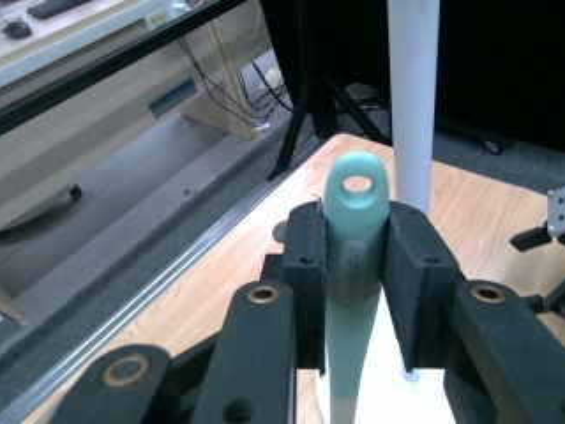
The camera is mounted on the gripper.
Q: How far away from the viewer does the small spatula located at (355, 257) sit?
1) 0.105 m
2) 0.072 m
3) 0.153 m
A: 1
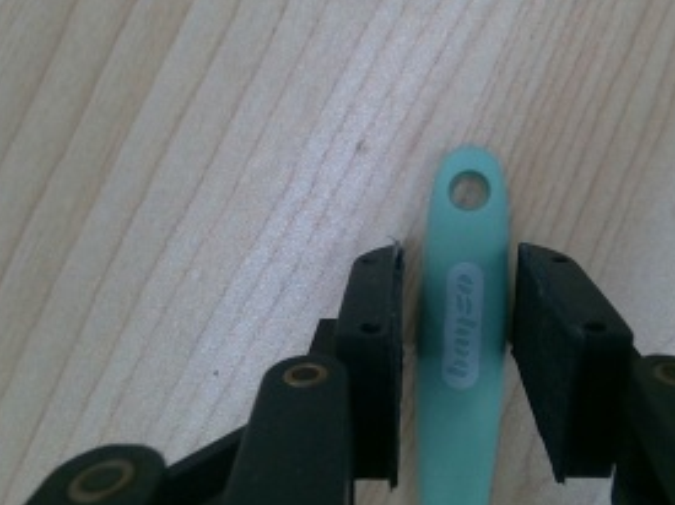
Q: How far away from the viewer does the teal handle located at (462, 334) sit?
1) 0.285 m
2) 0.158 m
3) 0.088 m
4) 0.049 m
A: 3
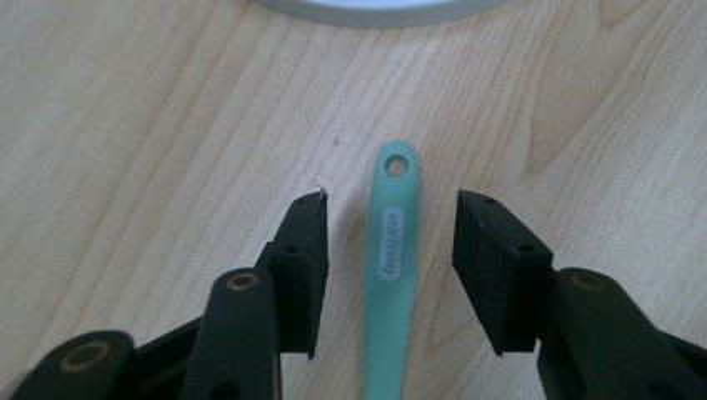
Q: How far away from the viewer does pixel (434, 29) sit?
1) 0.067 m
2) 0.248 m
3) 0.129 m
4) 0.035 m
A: 3
